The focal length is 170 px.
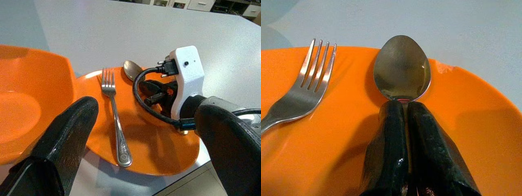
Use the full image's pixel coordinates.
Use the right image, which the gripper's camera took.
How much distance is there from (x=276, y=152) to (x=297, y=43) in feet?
0.338

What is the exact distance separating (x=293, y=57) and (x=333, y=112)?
0.055 meters

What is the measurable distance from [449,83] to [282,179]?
0.118 metres

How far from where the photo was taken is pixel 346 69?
0.124m

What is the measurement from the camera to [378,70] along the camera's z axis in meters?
0.117

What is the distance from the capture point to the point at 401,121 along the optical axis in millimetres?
76

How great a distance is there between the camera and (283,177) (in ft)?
0.299

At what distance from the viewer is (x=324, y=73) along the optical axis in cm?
12.3

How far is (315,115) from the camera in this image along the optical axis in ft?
0.362

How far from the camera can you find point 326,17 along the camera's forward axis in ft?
0.592

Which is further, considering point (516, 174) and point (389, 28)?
point (389, 28)

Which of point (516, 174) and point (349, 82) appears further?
point (349, 82)

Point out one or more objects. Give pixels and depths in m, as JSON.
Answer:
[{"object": "spoon", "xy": [402, 67], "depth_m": 0.116}]

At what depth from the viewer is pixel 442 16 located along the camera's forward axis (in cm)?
18.7

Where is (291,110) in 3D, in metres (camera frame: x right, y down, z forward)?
(-0.064, 0.009, 0.104)

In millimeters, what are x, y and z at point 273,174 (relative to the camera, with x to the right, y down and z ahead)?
(-66, 44, 92)

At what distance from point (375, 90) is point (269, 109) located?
0.067 metres

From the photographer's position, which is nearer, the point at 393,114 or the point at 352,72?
the point at 393,114
